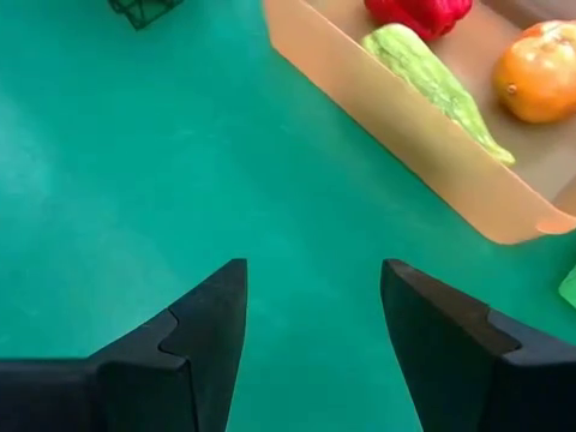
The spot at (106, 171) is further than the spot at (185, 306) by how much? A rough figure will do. 18 centimetres
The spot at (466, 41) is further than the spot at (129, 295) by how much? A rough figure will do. 8 centimetres
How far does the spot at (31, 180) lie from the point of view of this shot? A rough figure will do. 26 centimetres
